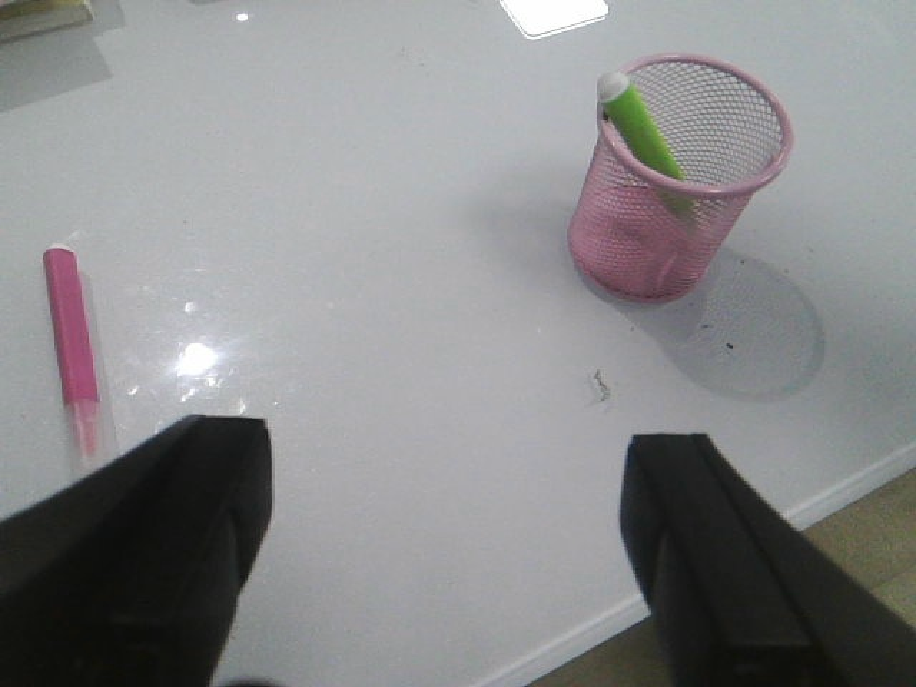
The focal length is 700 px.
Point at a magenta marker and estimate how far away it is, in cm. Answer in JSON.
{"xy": [65, 289], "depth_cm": 36.7}
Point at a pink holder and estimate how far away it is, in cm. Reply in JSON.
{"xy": [647, 229], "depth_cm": 33.6}
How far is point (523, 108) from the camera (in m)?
0.460
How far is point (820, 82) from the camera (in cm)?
48.2
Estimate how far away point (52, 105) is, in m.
0.447
